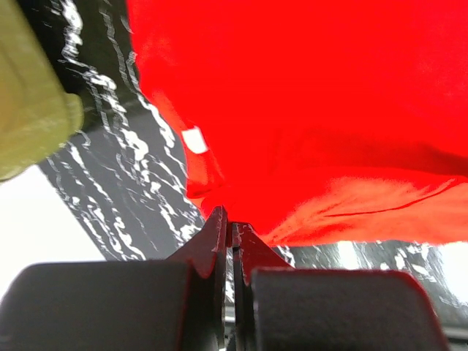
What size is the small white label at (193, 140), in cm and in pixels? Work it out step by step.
Actual span ≈ 2.7 cm
Edges: (189, 129), (199, 153)
Span in pixels = sqrt((199 - 189)^2 + (153 - 129)^2) = 26 px
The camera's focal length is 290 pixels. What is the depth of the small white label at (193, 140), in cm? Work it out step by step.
Distance = focal length * actual span / span in pixels = 290 * 2.7 / 26 = 30.1 cm
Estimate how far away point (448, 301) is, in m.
0.301
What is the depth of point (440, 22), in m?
0.187
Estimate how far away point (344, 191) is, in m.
0.261
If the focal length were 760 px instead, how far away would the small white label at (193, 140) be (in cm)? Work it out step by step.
Distance = focal length * actual span / span in pixels = 760 * 2.7 / 26 = 78.9 cm
